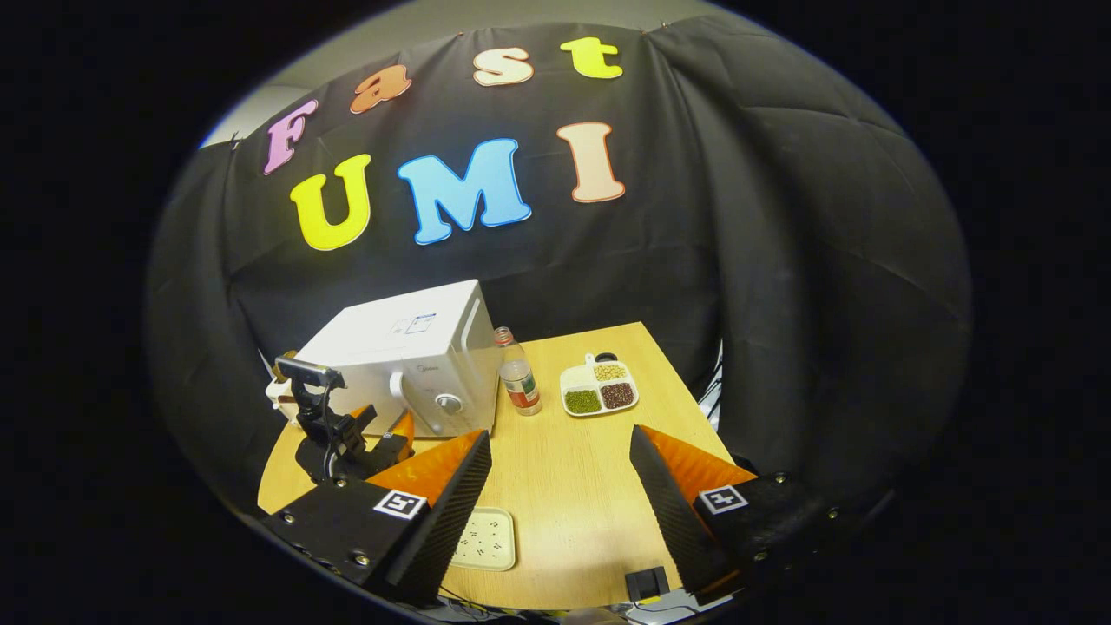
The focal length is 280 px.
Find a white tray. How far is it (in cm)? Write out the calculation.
Location: (576, 378)
Endpoints: (561, 389), (632, 377)
Apparent size = √((632 - 561)² + (389 - 377)²) = 72 px
Physical size ≈ 15.6 cm
Distance from the camera = focal length · physical size / apparent size = 280 · 15.6 / 72 = 60.7 cm
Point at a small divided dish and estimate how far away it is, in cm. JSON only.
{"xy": [614, 396], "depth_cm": 53.9}
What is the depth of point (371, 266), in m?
0.711
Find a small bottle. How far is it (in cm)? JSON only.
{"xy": [515, 371], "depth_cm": 48.8}
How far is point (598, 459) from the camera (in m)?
0.413
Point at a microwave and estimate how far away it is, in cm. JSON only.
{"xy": [406, 344], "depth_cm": 40.1}
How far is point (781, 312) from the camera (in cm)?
54.6
